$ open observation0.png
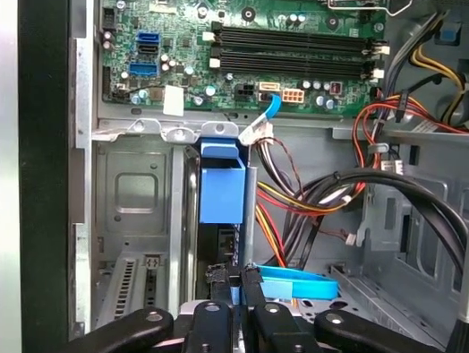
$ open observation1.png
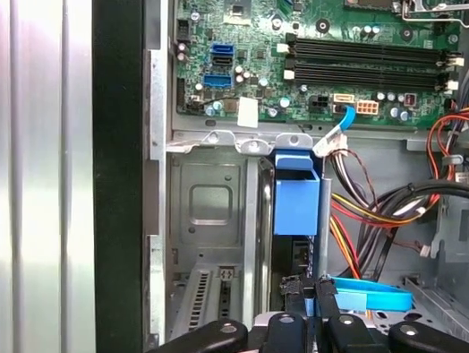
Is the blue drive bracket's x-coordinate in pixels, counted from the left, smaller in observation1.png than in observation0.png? No.
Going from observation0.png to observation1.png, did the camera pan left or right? Left.
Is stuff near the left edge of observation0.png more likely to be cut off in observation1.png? No.
